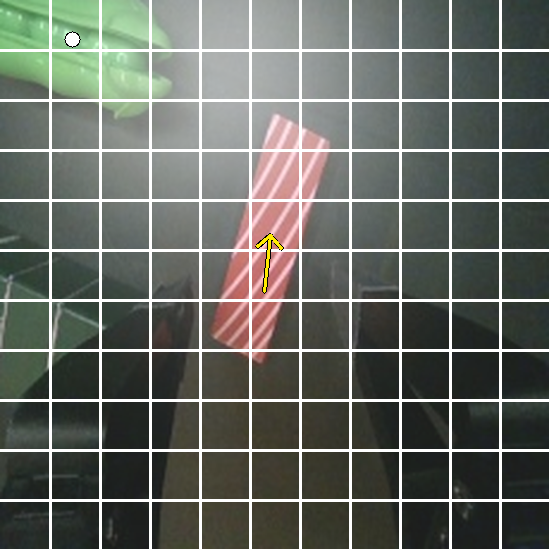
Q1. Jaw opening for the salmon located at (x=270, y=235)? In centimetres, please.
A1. 2.4 cm

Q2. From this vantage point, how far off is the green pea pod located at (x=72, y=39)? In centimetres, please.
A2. 12.9 cm

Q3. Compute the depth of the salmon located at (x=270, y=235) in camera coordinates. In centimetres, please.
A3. 14.0 cm

